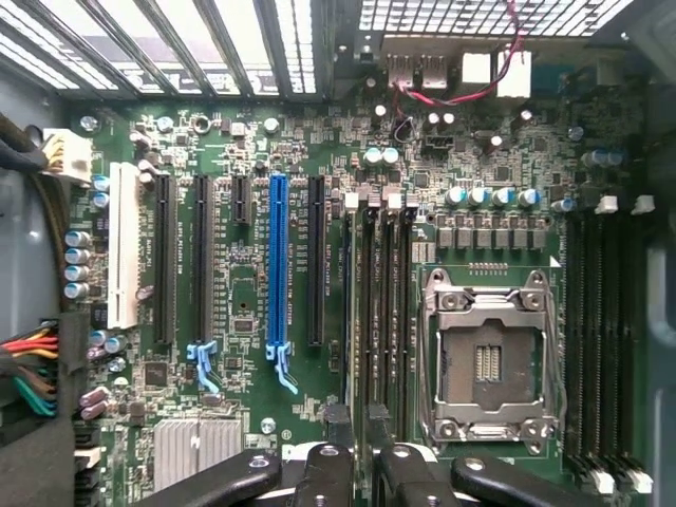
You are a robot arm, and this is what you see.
> how far is the spot at pixel x=640, y=131 from the spot at pixel x=221, y=169 in real life
Give it in cm. Answer in JSON.
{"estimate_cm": 23.9}
> please estimate depth for the spot at pixel x=479, y=211
Give it in cm. Answer in JSON.
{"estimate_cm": 23.2}
> What's the distance from my viewpoint to the spot at pixel x=243, y=207 in cm? Answer in JSON.
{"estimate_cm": 21.9}
> Can you tell how far the spot at pixel x=645, y=282 is from the camera in cm? Answer in JSON.
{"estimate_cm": 23.4}
> How far away does the spot at pixel x=501, y=254 sit from the point where this was shot in cm? Answer in JSON.
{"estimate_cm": 23.3}
